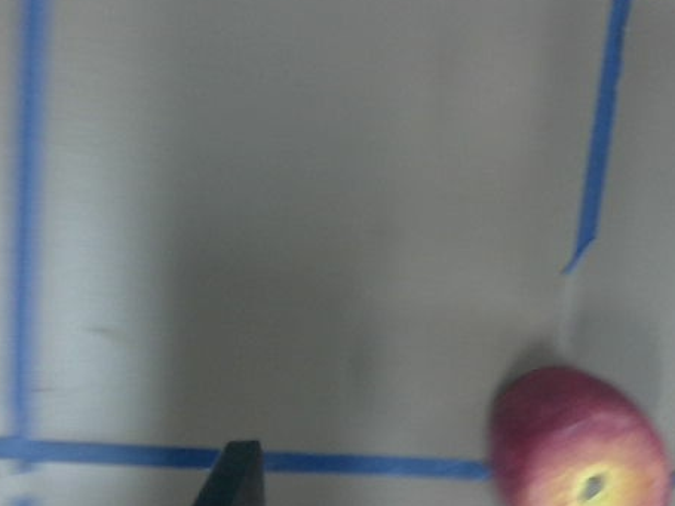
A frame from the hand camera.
Question: Forward gap along the gripper's axis between gripper tips and the red apple? (Unit: inches)
Answer: About 4.1 inches

Question: Is the red apple left or right of the gripper, and by how much? (Unit: inches)
Answer: Right 2.0 inches

Question: The red apple: does the gripper go up or down in its camera picture to point straight at it?
Answer: Down

